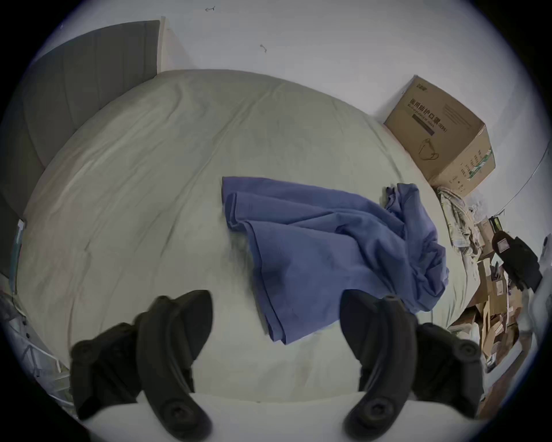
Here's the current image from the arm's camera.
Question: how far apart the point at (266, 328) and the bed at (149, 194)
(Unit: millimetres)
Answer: Somewhere around 208mm.

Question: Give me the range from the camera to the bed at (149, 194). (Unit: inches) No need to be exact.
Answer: Approximately 7in.

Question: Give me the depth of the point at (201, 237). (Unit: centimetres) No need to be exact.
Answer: Roughly 16cm from the viewpoint.

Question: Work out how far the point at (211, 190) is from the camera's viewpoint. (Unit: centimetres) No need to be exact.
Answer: Roughly 20cm from the viewpoint.

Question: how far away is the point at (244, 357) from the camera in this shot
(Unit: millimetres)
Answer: Roughly 117mm from the viewpoint.

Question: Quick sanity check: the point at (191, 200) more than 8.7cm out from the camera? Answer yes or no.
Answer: yes

